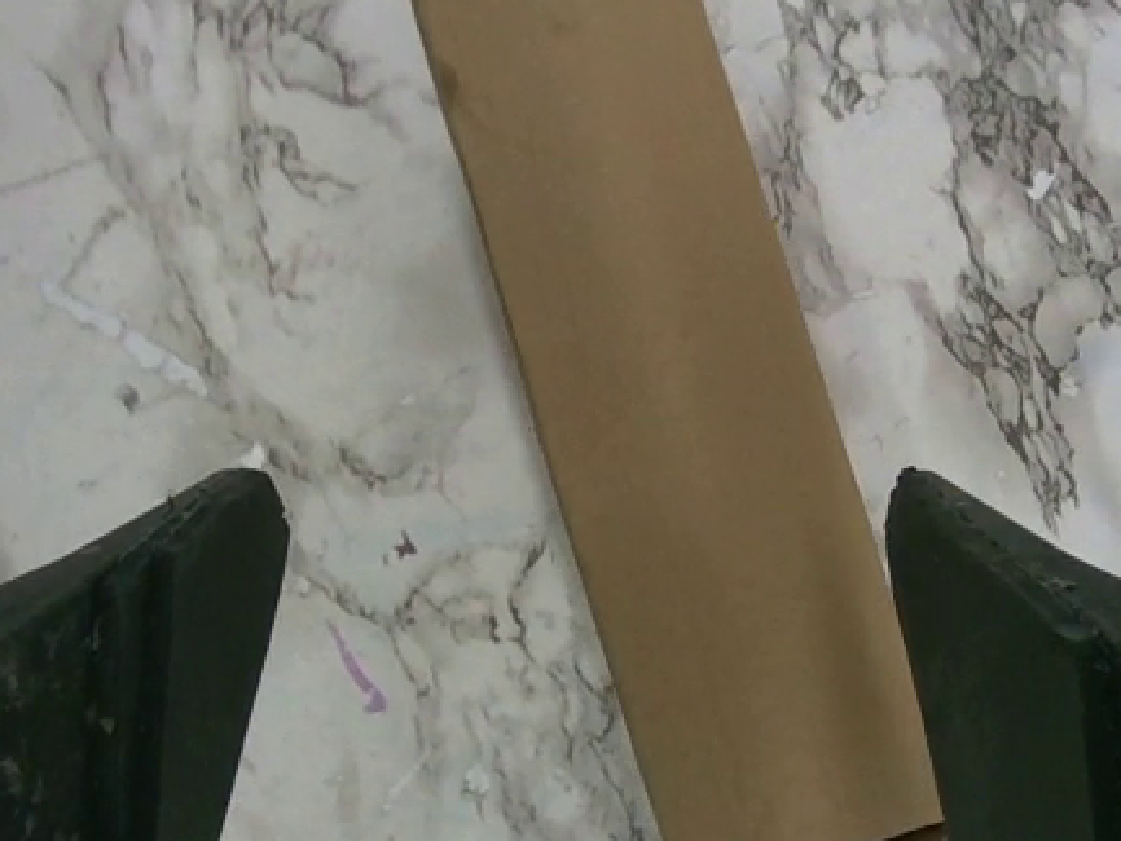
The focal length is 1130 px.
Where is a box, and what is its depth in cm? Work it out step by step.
Pixel: (640, 267)
Edge pixels: (542, 444), (817, 360)
Apparent span = sqrt((817 - 542)^2 + (444 - 360)^2) = 288 px
Actual span: about 5.1 cm
Depth = focal length * actual span / apparent span = 1130 * 5.1 / 288 = 20.0 cm
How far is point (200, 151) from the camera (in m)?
0.304
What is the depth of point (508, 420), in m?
0.295
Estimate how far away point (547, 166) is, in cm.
20.5
